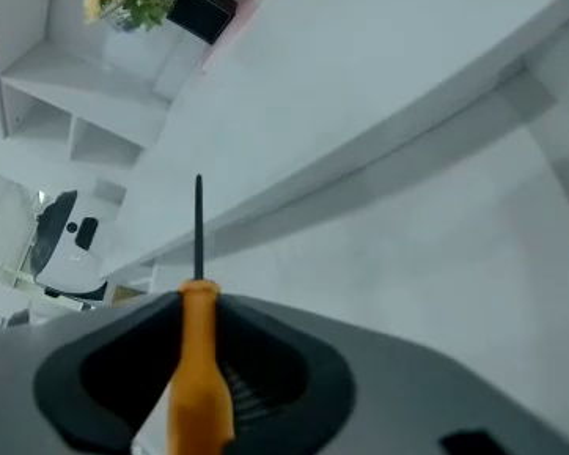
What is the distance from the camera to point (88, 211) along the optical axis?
918 millimetres

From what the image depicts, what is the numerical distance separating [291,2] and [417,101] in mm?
247

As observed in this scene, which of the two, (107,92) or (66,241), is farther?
(66,241)

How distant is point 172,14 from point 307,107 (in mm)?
433

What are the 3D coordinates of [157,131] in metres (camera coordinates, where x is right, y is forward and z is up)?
(-0.373, 0.607, 0.289)

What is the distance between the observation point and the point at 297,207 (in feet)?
1.038

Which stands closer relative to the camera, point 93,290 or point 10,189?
point 93,290

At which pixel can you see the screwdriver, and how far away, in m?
[195,370], 0.099 m

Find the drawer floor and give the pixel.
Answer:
(497, 238)

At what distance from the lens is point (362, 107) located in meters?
0.123

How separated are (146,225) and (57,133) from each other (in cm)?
68.5

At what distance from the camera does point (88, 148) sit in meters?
0.636

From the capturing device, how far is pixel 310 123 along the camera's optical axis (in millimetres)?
149

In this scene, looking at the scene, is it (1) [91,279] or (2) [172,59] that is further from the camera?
(1) [91,279]

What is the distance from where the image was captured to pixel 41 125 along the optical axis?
1.644 feet

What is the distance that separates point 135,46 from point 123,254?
0.616 metres

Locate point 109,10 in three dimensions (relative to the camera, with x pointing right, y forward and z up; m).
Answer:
(-0.276, 0.225, 0.374)

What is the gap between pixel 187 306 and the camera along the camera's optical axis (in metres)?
0.102

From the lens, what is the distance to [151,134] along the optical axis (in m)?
0.588
